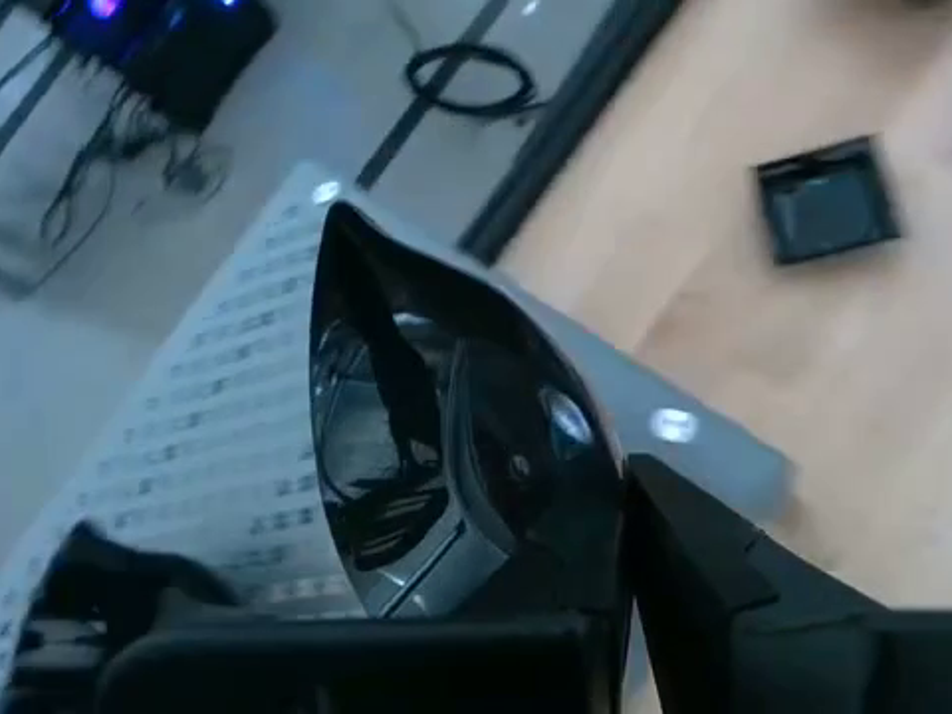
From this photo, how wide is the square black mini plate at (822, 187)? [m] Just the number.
0.060
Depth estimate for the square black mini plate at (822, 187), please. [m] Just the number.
0.336
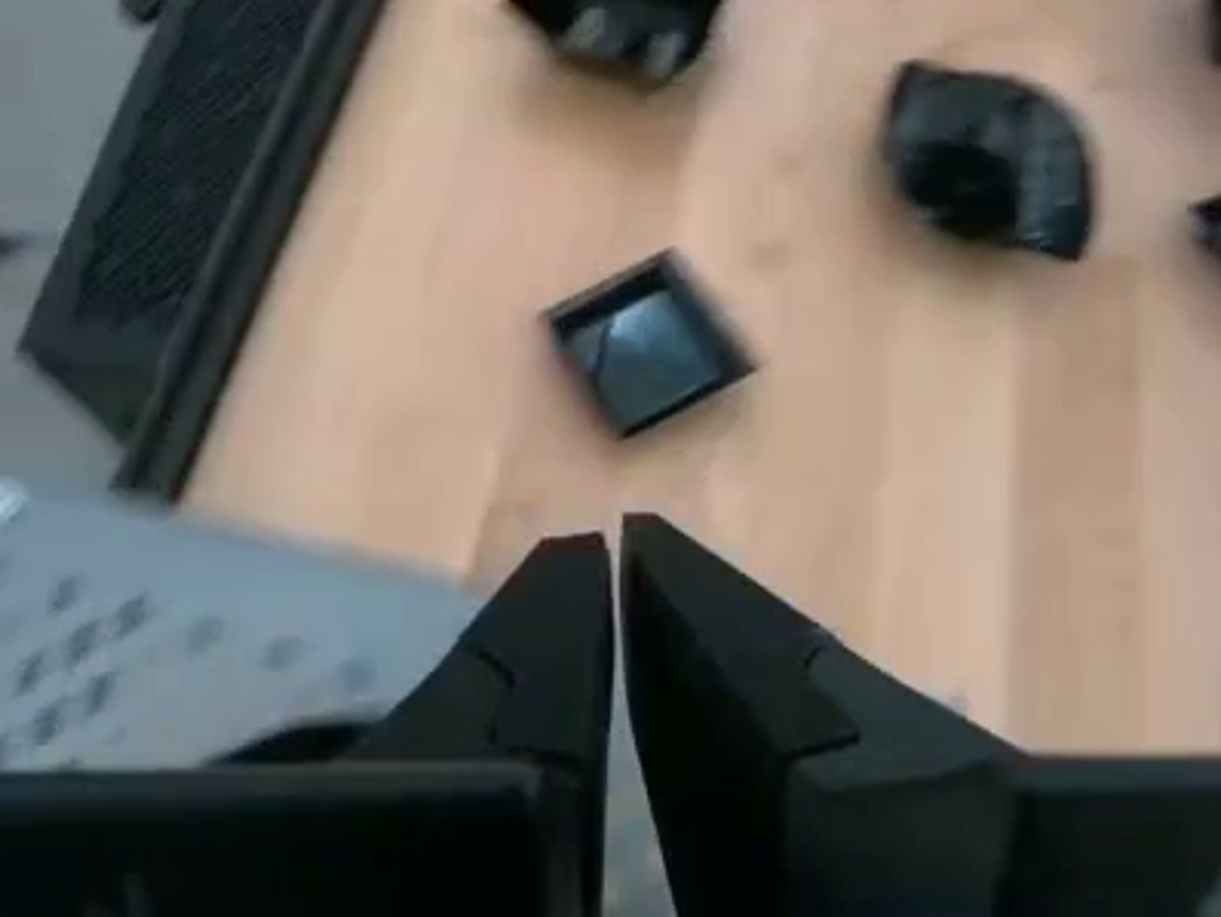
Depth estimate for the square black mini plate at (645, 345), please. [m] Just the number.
0.386
